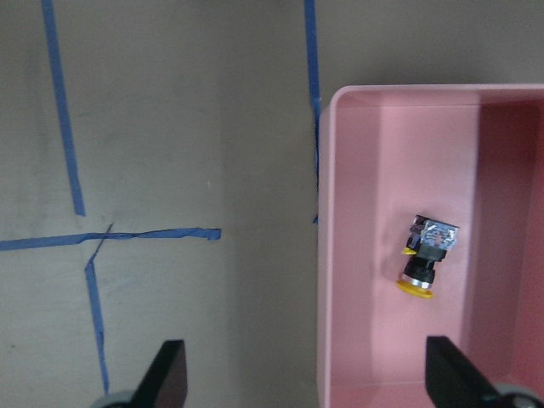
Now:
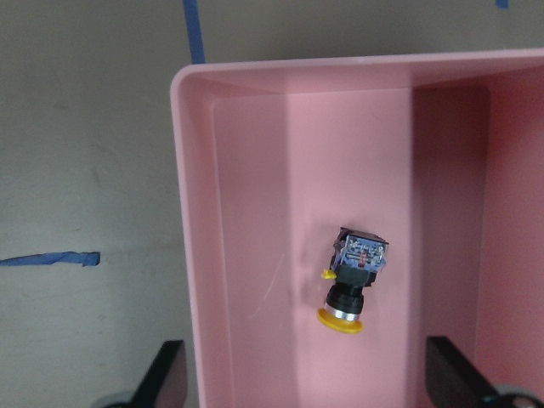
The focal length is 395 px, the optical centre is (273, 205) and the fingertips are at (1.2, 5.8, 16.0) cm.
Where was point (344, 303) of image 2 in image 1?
[421, 274]
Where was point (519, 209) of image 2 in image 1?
out of view
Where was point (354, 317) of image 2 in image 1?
[428, 285]
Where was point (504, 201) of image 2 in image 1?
out of view
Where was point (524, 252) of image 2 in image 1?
out of view
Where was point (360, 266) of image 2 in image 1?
[436, 245]
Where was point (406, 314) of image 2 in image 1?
[464, 287]
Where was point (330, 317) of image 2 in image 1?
[408, 285]
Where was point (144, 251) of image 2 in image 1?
[256, 229]
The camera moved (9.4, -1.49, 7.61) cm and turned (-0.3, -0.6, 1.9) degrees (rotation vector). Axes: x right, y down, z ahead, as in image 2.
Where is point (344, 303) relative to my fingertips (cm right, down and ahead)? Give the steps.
In image 1: (421, 274)
Lens distortion: small
Corrected for the turn = (421, 274) rotated by (0.3, 0.6, -1.9) degrees = (428, 267)
Shift in x = 428 − 344 = 84 px
Pixels from centre = 428 − 273 = 155 px
Depth = (focal length × move right − pixels from centre × move ahead) / shift = (395 × 9.4 − 155 × 7.61) / 84 = (3713 − 1179.55) / 84 = 2533.45 / 84 = 30.2 cm
Right of the camera = (x − centre x) × depth / focal length = (344 − 273) × 30.2 / 395 = 5.4 cm
Down from the camera = (y − centre y) × depth / focal length = (303 − 205) × 30.2 / 395 = 7.5 cm
From the fingertips = (right, down, depth) − fingertips = (5.4, 7.5, 30.2) − (1.2, 5.8, 16.0) = (4.2, 1.7, 14.2) cm
Between the fingers? no
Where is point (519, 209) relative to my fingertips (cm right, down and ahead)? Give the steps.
In image 1: out of view, so can't triangulate
Depth ≈ 28.2 cm
Right of the camera = (x − centre x) × depth / focal length = (519 − 273) × 28.2 / 395 = 17.6 cm
Down from the camera = (y − centre y) × depth / focal length = (209 − 205) × 28.2 / 395 = 0.3 cm
From the fingertips = (right, down, depth) − fingertips = (17.6, 0.3, 28.2) − (1.2, 5.8, 16.0) = (16.4, -5.5, 12.2) cm
Between the fingers? no
